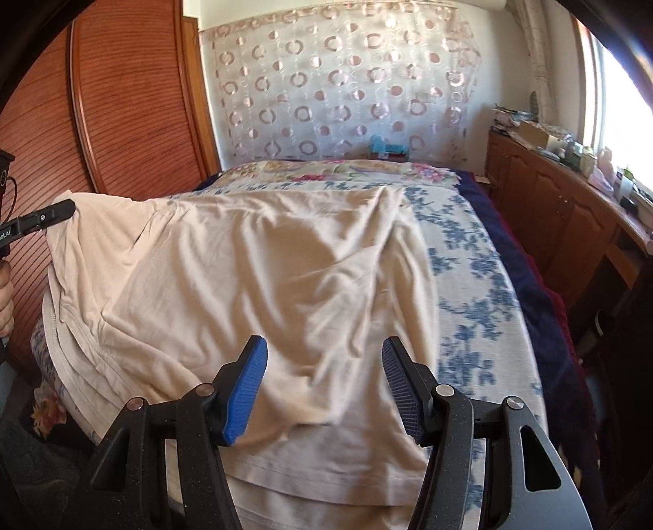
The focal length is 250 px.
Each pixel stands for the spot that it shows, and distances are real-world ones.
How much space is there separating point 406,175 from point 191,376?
1.31 metres

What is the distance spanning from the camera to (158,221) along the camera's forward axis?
0.38 m

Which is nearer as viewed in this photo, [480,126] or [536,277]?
[536,277]

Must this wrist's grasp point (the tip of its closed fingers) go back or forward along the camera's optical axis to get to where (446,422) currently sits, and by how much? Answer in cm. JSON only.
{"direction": "back", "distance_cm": 7.0}

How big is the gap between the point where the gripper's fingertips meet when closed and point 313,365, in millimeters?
52

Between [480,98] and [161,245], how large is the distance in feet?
7.48

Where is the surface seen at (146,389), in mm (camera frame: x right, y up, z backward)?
(-149, -93, -160)

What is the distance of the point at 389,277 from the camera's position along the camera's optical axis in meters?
0.23

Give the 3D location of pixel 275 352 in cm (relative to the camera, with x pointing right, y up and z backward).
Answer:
(-3.7, -5.5, -18.8)

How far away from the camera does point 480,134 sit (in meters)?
1.56

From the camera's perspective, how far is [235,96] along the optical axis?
173.6 centimetres

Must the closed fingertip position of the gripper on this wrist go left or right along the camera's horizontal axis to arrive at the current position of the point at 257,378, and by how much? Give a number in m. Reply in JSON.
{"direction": "left", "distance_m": 0.029}

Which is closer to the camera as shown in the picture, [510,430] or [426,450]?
[510,430]

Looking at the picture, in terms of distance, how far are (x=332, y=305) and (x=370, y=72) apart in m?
2.08

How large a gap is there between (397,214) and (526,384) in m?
0.25

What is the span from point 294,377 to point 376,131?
2.12 meters

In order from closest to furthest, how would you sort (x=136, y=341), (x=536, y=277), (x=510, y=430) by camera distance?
(x=510, y=430) → (x=136, y=341) → (x=536, y=277)

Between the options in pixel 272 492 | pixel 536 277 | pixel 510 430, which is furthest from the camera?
pixel 536 277

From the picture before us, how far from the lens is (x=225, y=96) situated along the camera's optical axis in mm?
1737

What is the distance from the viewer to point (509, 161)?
129.6 cm

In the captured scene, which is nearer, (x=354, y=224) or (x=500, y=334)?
(x=500, y=334)

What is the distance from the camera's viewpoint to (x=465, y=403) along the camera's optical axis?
6.5 centimetres

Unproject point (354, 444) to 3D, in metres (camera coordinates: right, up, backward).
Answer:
(0.019, -0.101, -0.132)

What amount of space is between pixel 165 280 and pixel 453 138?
2174 mm

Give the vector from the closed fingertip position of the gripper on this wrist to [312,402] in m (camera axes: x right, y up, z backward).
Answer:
(-0.009, -0.043, -0.022)

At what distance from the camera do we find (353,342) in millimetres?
190

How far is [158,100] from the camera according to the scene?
808 millimetres
